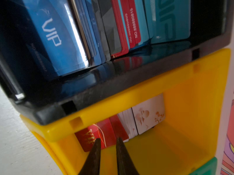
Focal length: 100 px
The yellow bin located at (186, 90) appears at a camera distance of 5 inches.
Point (31, 75) lies at roughly 3 inches from the camera.
Along the camera's viewing axis, point (222, 91) is 4 inches out.
Depth comparison of point (208, 13) and point (155, 143): the farther is point (155, 143).
In camera coordinates, point (96, 26) has a depth of 4 inches.
The camera is separated from point (176, 75) by 3 inches.
